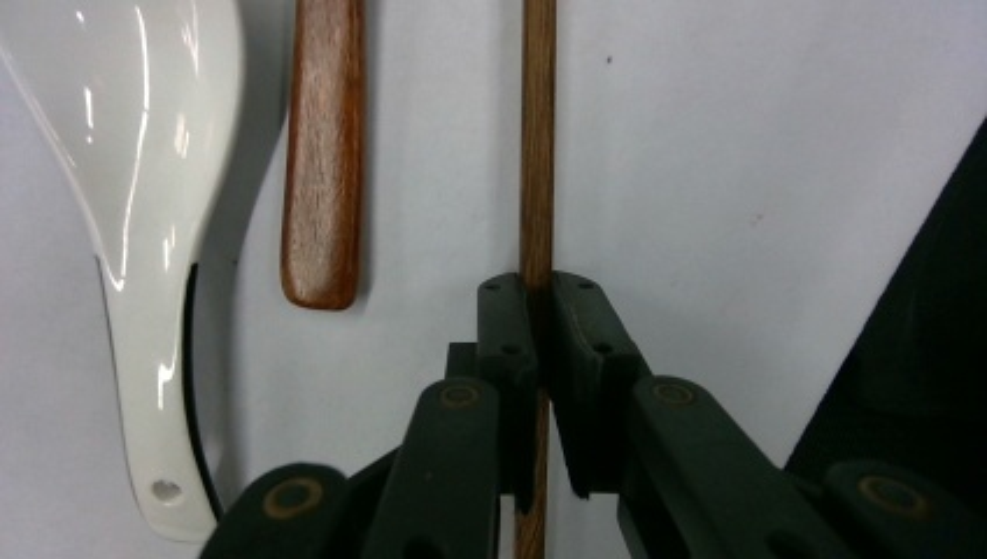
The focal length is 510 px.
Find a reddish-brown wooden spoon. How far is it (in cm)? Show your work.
Pixel: (324, 152)
Edge pixels: (289, 153), (361, 155)
Size in the image = sqrt((361 - 289)^2 + (155 - 153)^2) = 72 px
True size: about 1.4 cm
Depth = focal length * true size / size in the image = 510 * 1.4 / 72 = 9.9 cm
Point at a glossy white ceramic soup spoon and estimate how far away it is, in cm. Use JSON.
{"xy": [140, 208], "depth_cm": 9.2}
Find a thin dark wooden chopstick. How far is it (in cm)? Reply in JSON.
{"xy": [538, 140], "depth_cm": 10.2}
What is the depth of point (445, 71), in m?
0.100
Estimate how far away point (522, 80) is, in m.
0.100
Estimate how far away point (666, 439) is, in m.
0.057
